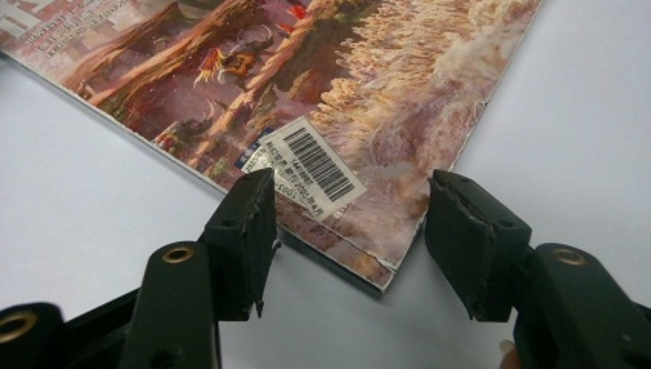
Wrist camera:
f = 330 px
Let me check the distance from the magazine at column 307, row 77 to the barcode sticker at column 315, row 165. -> 43 mm
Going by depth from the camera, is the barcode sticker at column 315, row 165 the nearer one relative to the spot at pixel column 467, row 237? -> no
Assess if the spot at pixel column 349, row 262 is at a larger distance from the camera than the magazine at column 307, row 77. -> no
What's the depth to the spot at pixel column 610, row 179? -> Somewhere near 113 mm.
